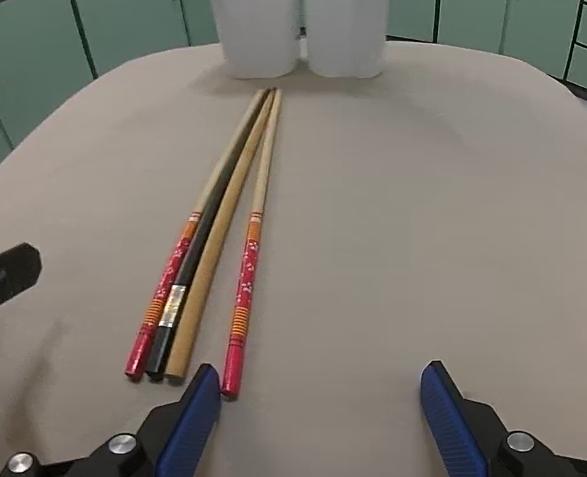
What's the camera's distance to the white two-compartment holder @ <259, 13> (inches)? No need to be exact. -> approximately 10 in
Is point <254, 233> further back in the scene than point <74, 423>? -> yes
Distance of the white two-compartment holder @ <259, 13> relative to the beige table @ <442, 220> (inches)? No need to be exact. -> approximately 9 in
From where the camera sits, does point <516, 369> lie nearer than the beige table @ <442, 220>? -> yes
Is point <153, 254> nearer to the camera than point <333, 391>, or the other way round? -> point <333, 391>
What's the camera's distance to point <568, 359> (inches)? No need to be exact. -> approximately 4 in
